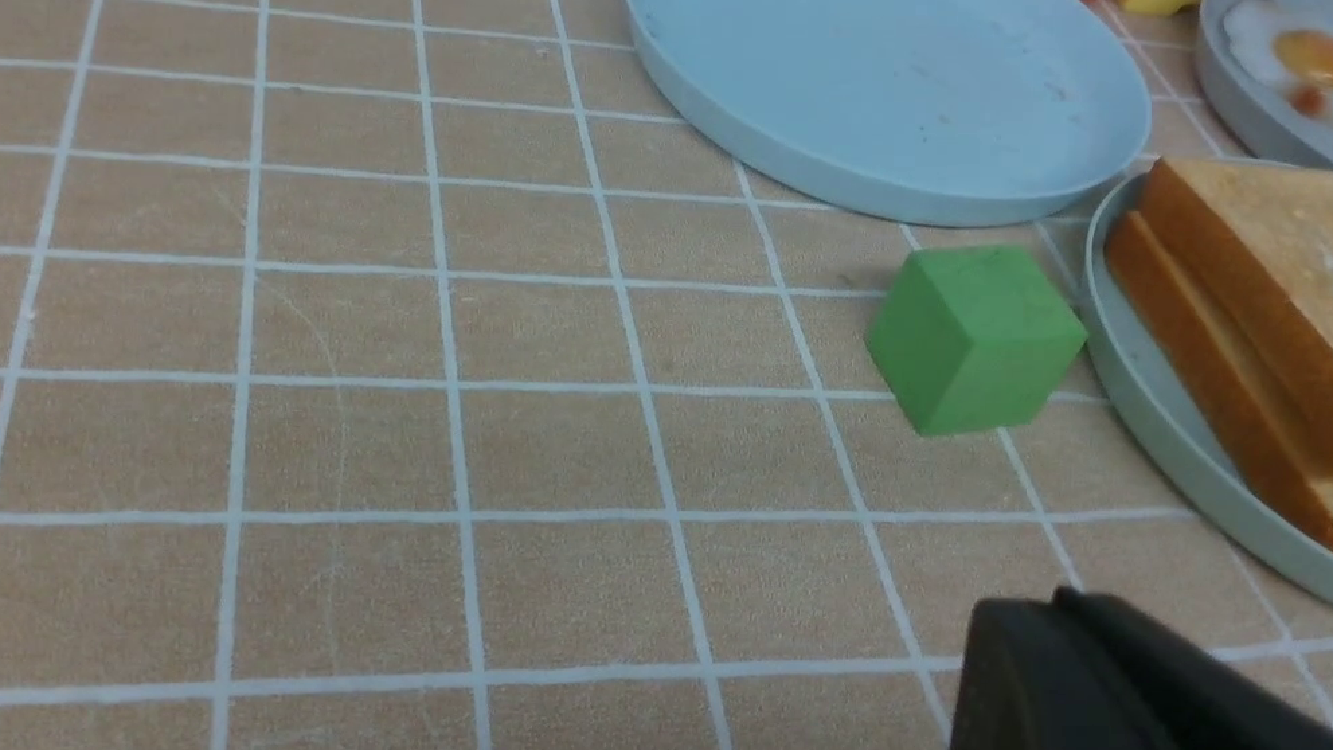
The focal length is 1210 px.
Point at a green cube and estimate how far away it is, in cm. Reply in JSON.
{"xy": [972, 338], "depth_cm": 28.4}
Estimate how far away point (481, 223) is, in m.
0.32
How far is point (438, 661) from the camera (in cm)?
23.3
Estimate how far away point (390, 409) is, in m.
0.27
